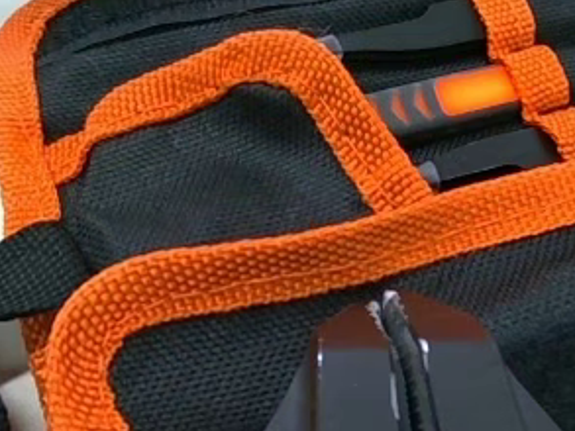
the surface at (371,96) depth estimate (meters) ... 0.145
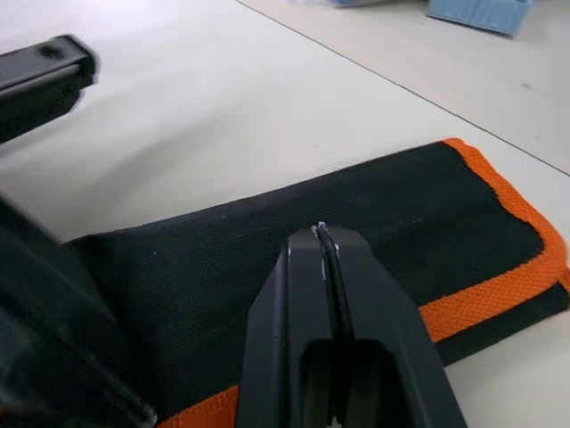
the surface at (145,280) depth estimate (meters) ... 0.096
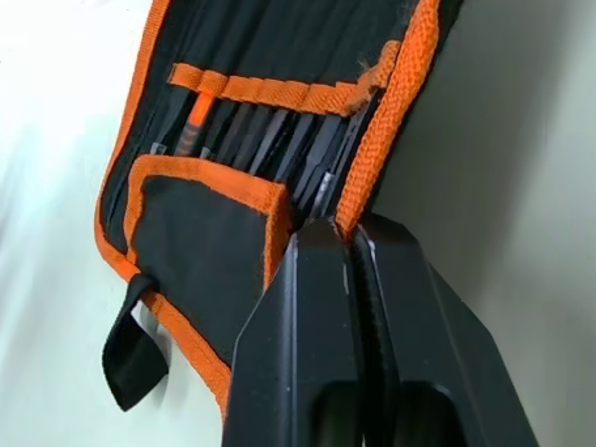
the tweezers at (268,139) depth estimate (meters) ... 0.163
